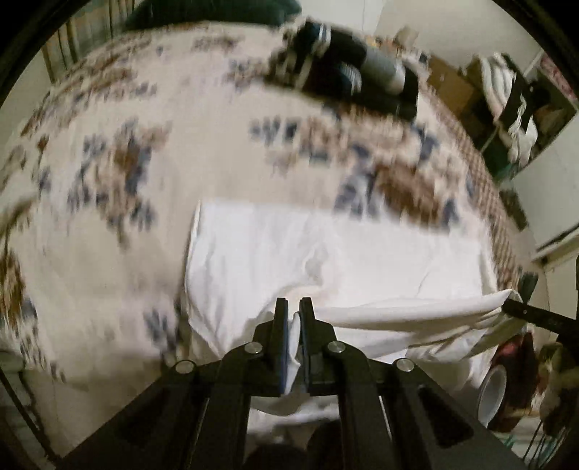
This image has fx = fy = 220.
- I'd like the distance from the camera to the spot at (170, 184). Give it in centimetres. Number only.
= 23.6
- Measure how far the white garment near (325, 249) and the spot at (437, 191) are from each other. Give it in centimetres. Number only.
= 24.3
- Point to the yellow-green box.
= can't see any yellow-green box
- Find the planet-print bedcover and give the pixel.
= not in view
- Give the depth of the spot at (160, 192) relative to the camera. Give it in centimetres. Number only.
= 23.1
